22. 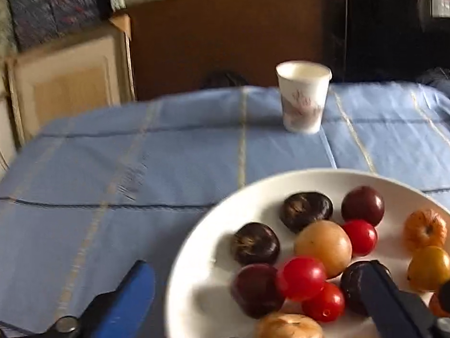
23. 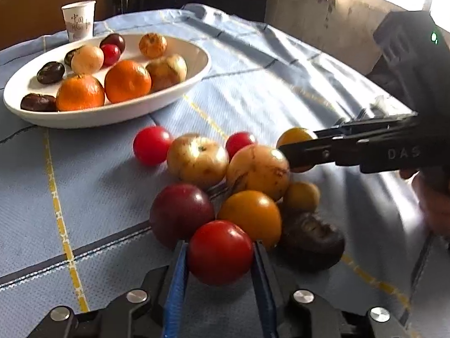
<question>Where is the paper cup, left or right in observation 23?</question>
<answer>Left.</answer>
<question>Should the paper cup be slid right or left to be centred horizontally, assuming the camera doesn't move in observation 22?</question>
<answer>Left.</answer>
